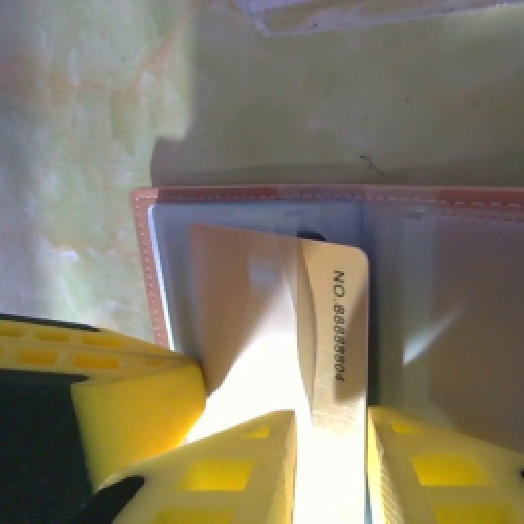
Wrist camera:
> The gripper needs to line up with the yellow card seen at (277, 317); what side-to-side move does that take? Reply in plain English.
Probably 0.013m to the left.
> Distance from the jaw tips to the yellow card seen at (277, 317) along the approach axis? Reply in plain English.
Estimated 0.016m.
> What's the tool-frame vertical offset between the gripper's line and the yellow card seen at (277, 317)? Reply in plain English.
You need 0.019m up.
